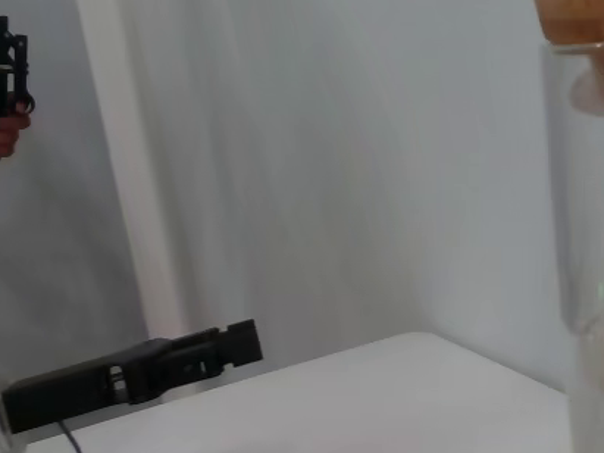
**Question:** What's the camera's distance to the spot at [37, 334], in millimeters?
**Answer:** Roughly 1609 millimeters from the viewpoint.

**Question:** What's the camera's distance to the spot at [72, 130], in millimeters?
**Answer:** Roughly 1545 millimeters from the viewpoint.

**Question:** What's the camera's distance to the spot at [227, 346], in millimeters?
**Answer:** Roughly 542 millimeters from the viewpoint.

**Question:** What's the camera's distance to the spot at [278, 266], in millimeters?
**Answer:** Roughly 1214 millimeters from the viewpoint.

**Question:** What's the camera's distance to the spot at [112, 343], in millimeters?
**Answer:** Roughly 1630 millimeters from the viewpoint.

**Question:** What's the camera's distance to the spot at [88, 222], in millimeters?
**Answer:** Roughly 1580 millimeters from the viewpoint.

